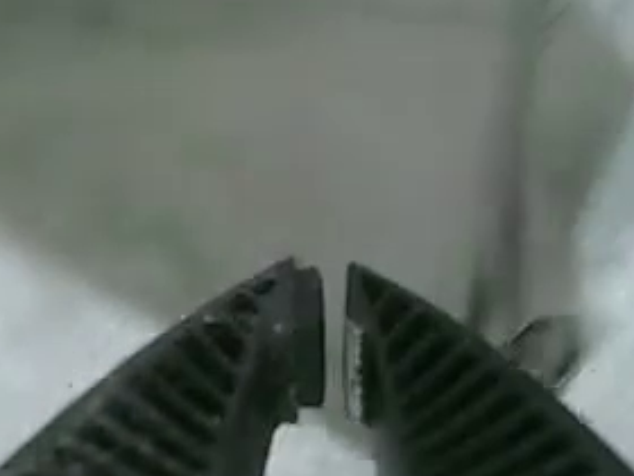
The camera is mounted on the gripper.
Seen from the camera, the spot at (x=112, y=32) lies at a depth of 20.2 centimeters.
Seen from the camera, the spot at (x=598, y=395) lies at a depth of 23.3 centimeters.
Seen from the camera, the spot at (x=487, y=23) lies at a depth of 19.9 centimeters.
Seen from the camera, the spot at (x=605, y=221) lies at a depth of 21.7 centimeters.
